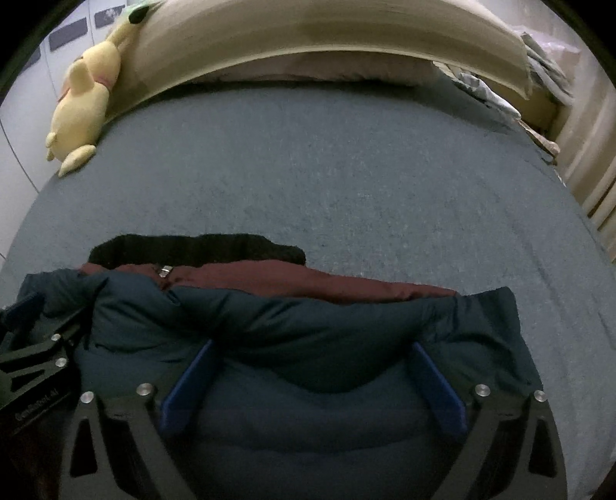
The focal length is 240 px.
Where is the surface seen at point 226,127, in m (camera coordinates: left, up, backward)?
(0.111, 0.186, -0.257)

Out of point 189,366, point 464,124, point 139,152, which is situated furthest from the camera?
point 464,124

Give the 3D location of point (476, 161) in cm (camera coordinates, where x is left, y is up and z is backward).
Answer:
(-23.0, 15.0, -24.6)

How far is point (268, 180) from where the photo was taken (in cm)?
20.1

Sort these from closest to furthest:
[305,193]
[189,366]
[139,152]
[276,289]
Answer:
[189,366] < [276,289] < [305,193] < [139,152]

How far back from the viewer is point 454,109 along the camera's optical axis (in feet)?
1.19

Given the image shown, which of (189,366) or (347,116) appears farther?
(347,116)

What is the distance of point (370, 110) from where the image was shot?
0.961 ft

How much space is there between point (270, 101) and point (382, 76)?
0.862 feet

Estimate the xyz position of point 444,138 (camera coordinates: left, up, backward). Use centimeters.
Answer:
(-19.5, 19.3, -26.9)

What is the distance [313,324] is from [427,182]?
0.19 metres

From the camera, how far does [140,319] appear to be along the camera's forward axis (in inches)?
3.98

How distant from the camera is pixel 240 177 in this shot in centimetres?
20.4

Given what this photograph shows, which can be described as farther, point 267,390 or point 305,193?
point 305,193

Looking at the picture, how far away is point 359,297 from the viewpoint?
0.385 feet

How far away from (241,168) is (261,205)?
0.06 m

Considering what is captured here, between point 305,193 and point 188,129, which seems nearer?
point 305,193

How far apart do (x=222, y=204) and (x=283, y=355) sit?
0.14 meters

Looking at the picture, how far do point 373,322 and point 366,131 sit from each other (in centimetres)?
25.1

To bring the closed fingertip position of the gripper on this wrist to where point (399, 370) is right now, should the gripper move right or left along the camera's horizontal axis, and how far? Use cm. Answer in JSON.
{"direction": "right", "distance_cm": 4.4}

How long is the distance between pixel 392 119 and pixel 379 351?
1.064 ft

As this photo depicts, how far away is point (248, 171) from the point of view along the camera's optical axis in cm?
20.8

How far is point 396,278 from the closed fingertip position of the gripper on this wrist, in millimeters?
71

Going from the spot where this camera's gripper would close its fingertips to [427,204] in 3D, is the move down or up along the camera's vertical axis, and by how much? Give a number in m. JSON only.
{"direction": "up", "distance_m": 0.095}

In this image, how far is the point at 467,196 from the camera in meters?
0.20

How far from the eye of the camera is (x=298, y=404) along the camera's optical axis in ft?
0.31

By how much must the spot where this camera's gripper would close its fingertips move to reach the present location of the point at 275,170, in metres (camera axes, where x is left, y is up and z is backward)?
(0.034, 0.130, -0.079)
